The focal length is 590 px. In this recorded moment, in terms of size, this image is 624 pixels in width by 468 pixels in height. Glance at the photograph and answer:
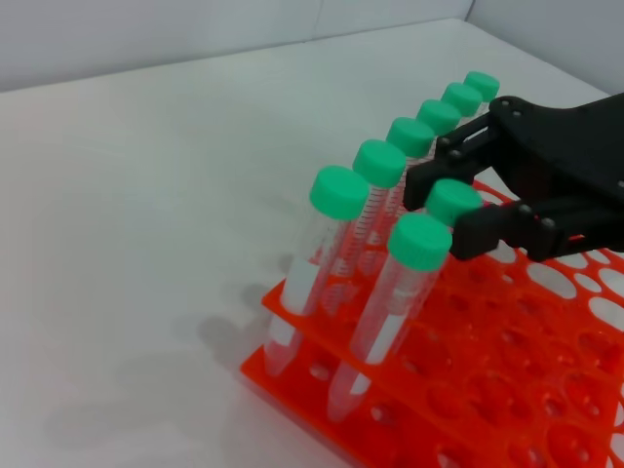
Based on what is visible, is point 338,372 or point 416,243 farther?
point 338,372

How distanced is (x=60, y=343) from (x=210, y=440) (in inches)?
3.13

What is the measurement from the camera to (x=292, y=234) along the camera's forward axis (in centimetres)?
37.3

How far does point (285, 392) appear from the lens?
10.48 inches

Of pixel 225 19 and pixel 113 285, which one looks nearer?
pixel 113 285

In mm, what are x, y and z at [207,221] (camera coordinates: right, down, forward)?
(-59, -9, 359)

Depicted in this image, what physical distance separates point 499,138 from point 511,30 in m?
0.715

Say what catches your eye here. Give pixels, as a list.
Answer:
- orange test tube rack (507,391)

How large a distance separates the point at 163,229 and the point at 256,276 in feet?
0.200

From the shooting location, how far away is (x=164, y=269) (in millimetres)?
317

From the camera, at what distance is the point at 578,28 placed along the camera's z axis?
2.759 ft

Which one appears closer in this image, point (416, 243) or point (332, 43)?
point (416, 243)

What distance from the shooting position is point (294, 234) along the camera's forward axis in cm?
37.4

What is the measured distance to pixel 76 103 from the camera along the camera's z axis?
41.8 centimetres

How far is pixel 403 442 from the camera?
26.5 centimetres

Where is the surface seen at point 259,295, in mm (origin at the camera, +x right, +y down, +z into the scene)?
(-25, 32, 322)

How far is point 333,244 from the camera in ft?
0.747

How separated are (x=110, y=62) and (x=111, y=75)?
1.1 cm
